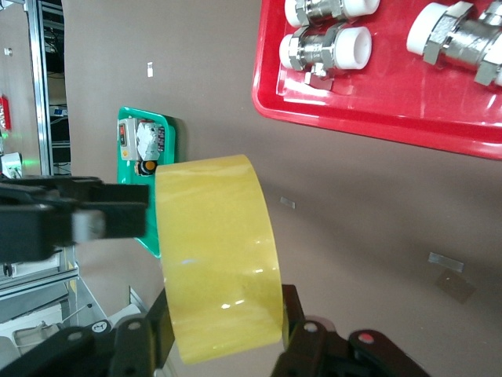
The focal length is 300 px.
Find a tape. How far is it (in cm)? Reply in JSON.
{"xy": [220, 265], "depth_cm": 11.9}
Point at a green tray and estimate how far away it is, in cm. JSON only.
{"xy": [126, 176], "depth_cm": 82.3}
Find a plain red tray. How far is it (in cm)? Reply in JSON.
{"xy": [403, 100], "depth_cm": 31.7}
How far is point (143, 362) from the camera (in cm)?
9.0
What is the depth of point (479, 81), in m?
0.240
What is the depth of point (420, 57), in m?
0.300
